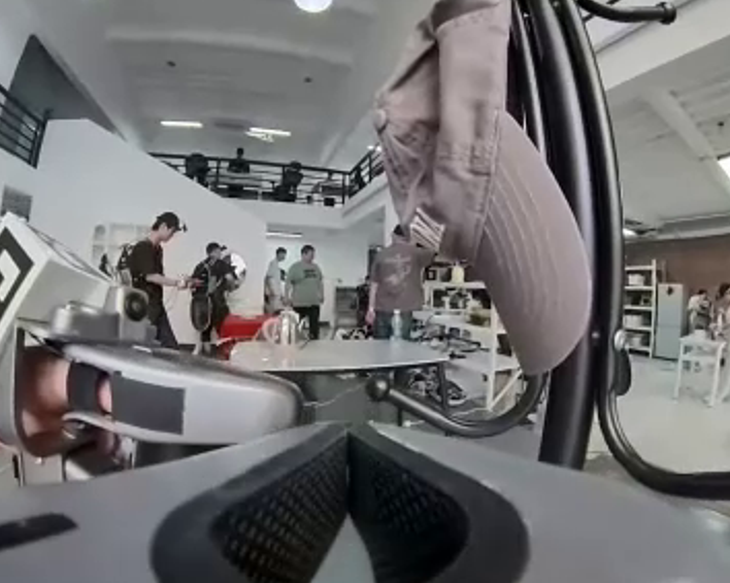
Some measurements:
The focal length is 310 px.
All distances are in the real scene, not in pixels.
How far do you reckon the point at (537, 60) is from the point at (126, 172)?
=> Roughly 5.49 m.
How far do you reckon the point at (279, 54) is from the point at (357, 110)?
=> Roughly 2.09 m.
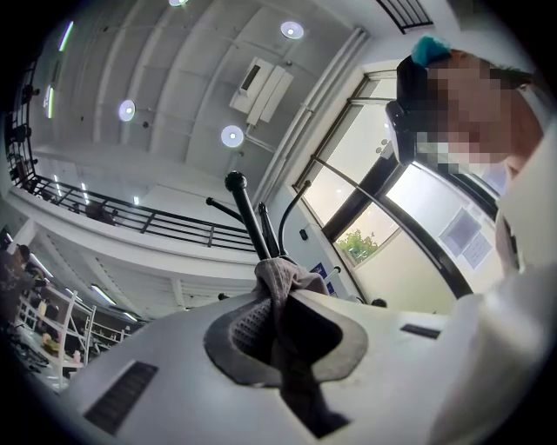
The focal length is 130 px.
How far do you reckon the point at (271, 205) is from the point at (306, 153)?
=> Roughly 1.70 m.
How far do you reckon the point at (207, 298) is from the point at (191, 234)?
=> Roughly 1.75 m.
